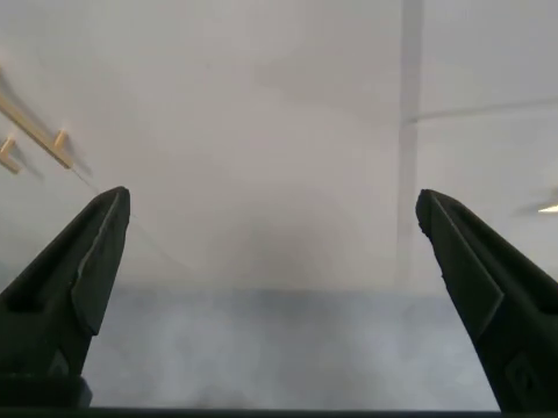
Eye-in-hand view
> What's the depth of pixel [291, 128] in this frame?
Depth: 37.6cm.
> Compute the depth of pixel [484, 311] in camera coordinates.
I'd say 9.7cm.
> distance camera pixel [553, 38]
Estimated at 29.2cm.
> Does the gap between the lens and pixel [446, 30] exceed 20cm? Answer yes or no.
yes
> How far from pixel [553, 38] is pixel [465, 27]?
Around 6.5cm, point to point.
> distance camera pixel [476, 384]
67.7cm, roughly.
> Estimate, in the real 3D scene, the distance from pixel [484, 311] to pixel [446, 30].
26.0cm or so.
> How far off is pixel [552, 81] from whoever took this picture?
It's about 32.4cm away.
